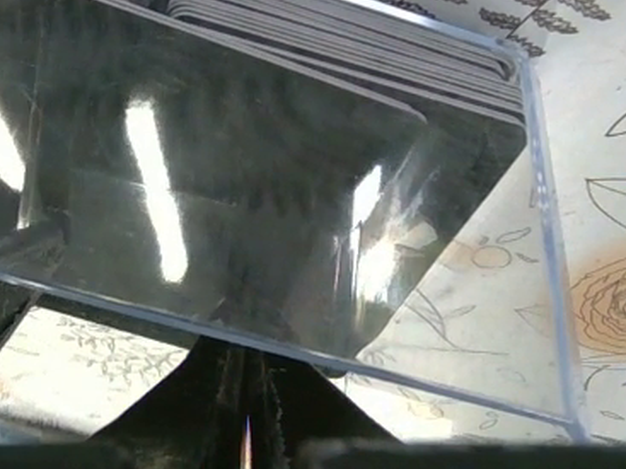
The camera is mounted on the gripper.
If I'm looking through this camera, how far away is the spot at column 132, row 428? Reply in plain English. The spot at column 132, row 428 is at a depth of 8.3 centimeters.
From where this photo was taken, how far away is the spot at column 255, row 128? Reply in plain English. The z-distance from the camera to the spot at column 255, row 128 is 11.0 centimeters.
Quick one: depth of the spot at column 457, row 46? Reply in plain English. The distance between the lens and the spot at column 457, row 46 is 11.3 centimeters.
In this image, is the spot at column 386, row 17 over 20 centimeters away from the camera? No.
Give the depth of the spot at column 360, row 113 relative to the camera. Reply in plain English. Relative to the camera, the spot at column 360, row 113 sits at a depth of 11.0 centimeters.
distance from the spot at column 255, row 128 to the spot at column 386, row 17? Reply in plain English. The spot at column 255, row 128 and the spot at column 386, row 17 sit about 2.6 centimeters from each other.
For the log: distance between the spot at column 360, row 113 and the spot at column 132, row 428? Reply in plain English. The 3D distance between the spot at column 360, row 113 and the spot at column 132, row 428 comes to 5.5 centimeters.
